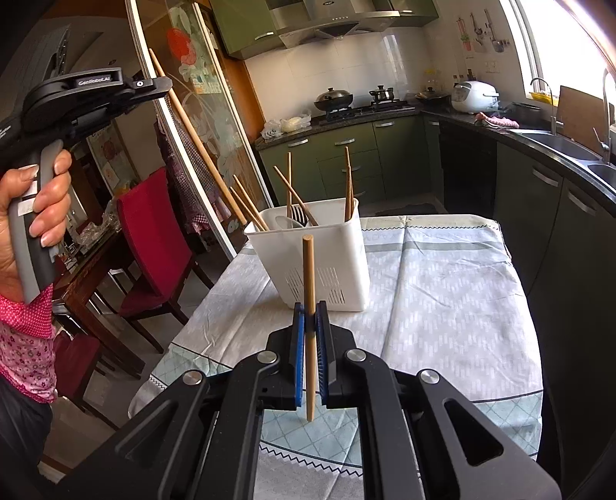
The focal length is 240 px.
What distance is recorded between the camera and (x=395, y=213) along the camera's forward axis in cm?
179.6

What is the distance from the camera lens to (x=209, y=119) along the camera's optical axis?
1068 millimetres

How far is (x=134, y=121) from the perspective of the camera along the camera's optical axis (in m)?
1.900

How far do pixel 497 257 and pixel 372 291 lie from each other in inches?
9.42

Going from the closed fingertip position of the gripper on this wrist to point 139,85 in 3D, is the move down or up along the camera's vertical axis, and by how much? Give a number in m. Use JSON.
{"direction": "up", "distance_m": 0.182}

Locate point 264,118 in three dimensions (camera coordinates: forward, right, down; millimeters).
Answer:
(1951, -390, -1279)

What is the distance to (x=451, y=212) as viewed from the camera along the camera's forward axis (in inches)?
55.70

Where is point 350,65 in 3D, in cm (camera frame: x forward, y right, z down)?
(158.5, 39.3, -167.2)

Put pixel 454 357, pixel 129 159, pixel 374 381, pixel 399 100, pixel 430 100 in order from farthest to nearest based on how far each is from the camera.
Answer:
pixel 129 159, pixel 399 100, pixel 430 100, pixel 454 357, pixel 374 381

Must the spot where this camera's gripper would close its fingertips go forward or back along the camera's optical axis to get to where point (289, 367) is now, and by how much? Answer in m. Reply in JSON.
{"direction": "back", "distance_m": 0.051}

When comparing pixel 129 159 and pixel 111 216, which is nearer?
pixel 111 216

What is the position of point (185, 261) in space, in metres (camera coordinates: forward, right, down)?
(1.270, -0.710, 0.043)

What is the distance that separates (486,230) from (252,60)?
89.74 inches

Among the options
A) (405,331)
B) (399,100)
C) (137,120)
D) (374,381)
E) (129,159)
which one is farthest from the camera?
(129,159)

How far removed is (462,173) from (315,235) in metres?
1.267

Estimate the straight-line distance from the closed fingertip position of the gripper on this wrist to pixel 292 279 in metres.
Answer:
0.200

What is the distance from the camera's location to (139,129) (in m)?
1.976

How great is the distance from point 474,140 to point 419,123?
0.699 m

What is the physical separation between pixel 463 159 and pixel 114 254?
2.288 metres

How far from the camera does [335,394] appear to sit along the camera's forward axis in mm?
63

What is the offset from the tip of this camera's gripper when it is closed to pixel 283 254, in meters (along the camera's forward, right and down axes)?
(0.169, -0.030, -0.037)

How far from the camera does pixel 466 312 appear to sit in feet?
0.889

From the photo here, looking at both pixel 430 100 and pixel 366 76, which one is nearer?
pixel 430 100

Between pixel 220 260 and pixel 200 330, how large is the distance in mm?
1736

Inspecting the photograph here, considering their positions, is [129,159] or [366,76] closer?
[366,76]

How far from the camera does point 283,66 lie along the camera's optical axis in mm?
1635

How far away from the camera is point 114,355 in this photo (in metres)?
1.011
